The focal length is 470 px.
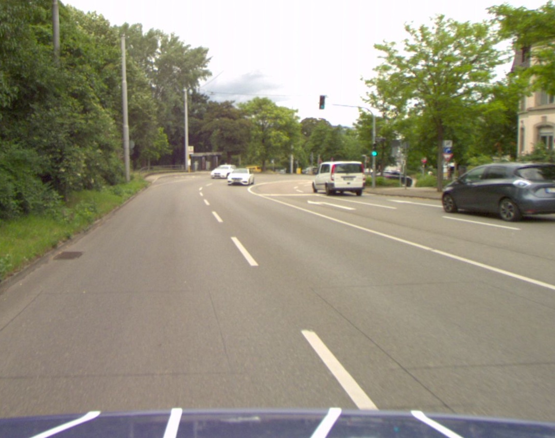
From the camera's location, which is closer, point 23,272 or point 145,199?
point 23,272

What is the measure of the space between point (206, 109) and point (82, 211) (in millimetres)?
64650

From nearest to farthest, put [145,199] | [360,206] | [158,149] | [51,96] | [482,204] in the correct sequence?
[51,96] → [482,204] → [360,206] → [145,199] → [158,149]

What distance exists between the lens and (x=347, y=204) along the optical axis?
20.8 meters

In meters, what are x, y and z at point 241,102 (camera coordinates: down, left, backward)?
(-19.00, 6.55, -75.63)

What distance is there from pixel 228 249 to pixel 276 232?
2.64 m

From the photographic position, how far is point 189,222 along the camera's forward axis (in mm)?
14119

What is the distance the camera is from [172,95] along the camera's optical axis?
67439 mm

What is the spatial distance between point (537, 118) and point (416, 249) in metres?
34.5

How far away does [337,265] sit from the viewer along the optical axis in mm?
8439

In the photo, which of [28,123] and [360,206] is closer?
[28,123]

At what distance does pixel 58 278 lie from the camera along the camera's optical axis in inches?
275

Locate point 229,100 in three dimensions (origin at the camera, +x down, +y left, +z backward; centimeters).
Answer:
(-1789, 771, -6950)

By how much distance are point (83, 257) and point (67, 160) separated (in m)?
4.72

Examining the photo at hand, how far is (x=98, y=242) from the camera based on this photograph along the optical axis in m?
10.4

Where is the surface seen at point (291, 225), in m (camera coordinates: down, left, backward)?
(0.15, -0.22, -13.77)

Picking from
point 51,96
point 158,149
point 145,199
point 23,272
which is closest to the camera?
point 23,272

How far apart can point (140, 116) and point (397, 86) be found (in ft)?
63.7

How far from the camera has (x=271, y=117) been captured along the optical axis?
7484 centimetres

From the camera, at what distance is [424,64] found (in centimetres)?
2486

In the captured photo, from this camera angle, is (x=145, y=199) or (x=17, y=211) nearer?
(x=17, y=211)

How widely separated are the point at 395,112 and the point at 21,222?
3136 cm

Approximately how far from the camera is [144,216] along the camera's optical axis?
51.3ft
